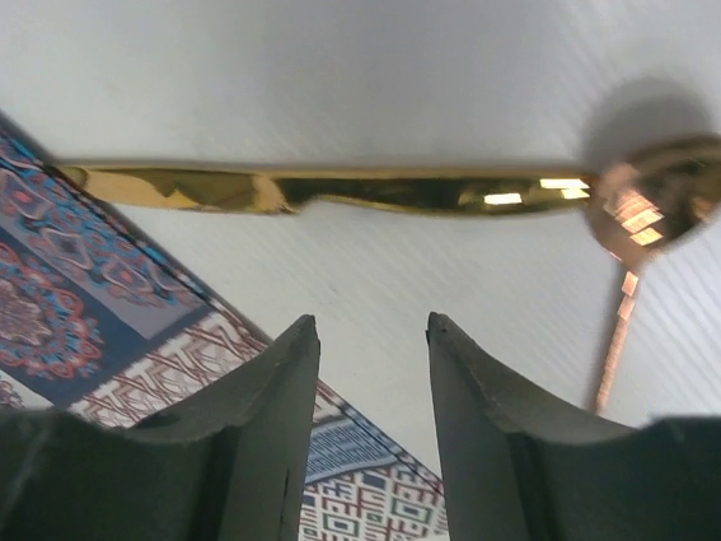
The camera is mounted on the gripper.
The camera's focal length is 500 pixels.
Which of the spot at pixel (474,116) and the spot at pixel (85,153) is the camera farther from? The spot at pixel (85,153) is more distant.
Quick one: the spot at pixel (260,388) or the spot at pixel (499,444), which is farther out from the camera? It's the spot at pixel (260,388).
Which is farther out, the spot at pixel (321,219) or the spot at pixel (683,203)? The spot at pixel (321,219) is the more distant one.
